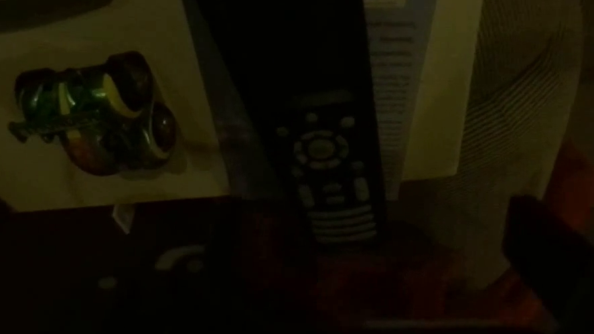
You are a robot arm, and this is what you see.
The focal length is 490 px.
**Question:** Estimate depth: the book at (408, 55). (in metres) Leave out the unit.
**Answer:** 0.220

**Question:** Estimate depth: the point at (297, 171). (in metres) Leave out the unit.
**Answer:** 0.242

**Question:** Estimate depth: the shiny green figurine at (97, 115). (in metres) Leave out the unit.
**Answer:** 0.234

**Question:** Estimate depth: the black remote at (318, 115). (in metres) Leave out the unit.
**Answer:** 0.213

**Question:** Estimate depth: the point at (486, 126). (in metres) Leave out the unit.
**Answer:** 0.452

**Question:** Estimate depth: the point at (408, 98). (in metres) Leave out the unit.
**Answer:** 0.242

